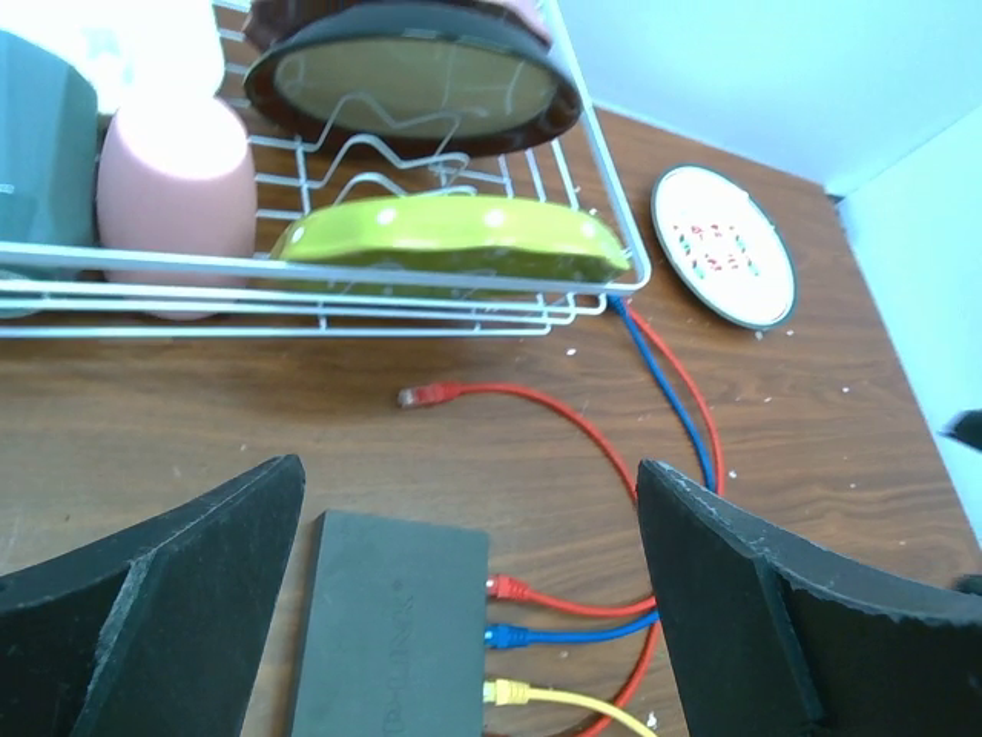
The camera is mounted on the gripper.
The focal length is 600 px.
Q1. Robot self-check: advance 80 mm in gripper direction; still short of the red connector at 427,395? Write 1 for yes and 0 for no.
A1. 1

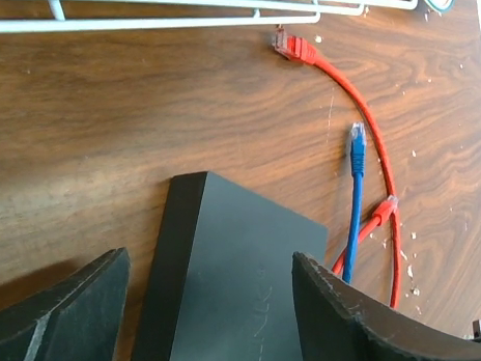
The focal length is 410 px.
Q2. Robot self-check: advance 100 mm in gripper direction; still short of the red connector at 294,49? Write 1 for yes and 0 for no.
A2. 1

